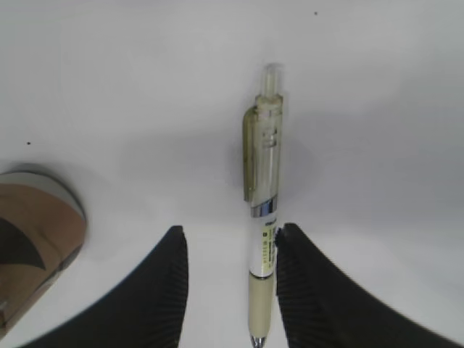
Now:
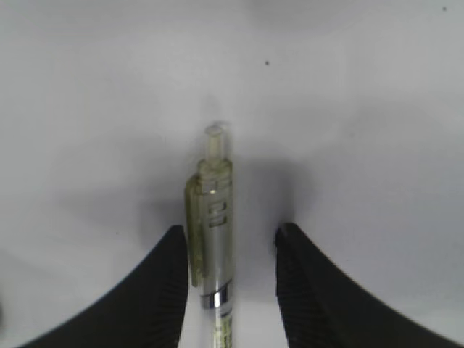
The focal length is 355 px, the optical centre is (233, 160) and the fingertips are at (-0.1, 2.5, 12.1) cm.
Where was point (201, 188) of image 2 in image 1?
[257, 116]
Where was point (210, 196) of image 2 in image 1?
[264, 122]
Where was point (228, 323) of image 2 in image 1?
[273, 230]
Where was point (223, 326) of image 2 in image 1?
[268, 232]
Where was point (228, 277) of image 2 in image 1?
[274, 192]
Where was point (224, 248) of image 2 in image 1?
[272, 167]
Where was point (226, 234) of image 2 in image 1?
[276, 155]
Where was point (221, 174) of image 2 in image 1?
[274, 104]
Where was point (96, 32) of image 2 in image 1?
out of view
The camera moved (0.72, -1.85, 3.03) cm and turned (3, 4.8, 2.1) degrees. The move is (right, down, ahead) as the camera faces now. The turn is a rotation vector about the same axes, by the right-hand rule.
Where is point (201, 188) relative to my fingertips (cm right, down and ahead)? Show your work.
Match in image 1: (257, 116)
Lens distortion: small
Corrected for the turn = (257, 116) rotated by (-3, -4.8, -2.1) degrees = (226, 135)
Disparity in y = 135 − 188 = -53 px
Pixels from centre = 135 − 160 = -25 px
Depth = (focal length × move down − pixels from centre × move ahead) ÷ disparity = (355 × (-1.85) − (-25) × 3.03) ÷ (-53) = (-656.75 − (-75.75)) ÷ (-53) = -581 ÷ (-53) = 11.0 cm
Right of the camera = (x − centre x) × depth ÷ focal length = (201 − 233) × 11.0 ÷ 355 = -1.0 cm
Down from the camera = (y − centre y) × depth ÷ focal length = (188 − 160) × 11.0 ÷ 355 = 0.9 cm
Offset = (right, down, depth) − fingertips = (-1.0, 0.9, 11.0) − (-0.1, 2.5, 12.1) = (-0.9, -1.6, -1.1) cm
Between the fingers? no
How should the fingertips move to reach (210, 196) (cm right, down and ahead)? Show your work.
Match in image 1: (264, 122)
Lens distortion: small
Corrected for the turn = (264, 122) rotated by (-3, -4.8, -2.1) degrees = (233, 140)
Disparity in y = 140 − 196 = -56 px
Pixels from centre = 140 − 160 = -20 px
Depth = (focal length × move down − pixels from centre × move ahead) ÷ disparity = (355 × (-1.85) − (-20) × 3.03) ÷ (-56) = (-656.75 − (-60.6)) ÷ (-56) = -596.15 ÷ (-56) = 10.6 cm
Right of the camera = (x − centre x) × depth ÷ focal length = (210 − 233) × 10.6 ÷ 355 = -0.7 cm
Down from the camera = (y − centre y) × depth ÷ focal length = (196 − 160) × 10.6 ÷ 355 = 1.1 cm
Offset = (right, down, depth) − fingertips = (-0.7, 1.1, 10.6) − (-0.1, 2.5, 12.1) = (-0.6, -1.4, -1.5) cm
Between the fingers? no
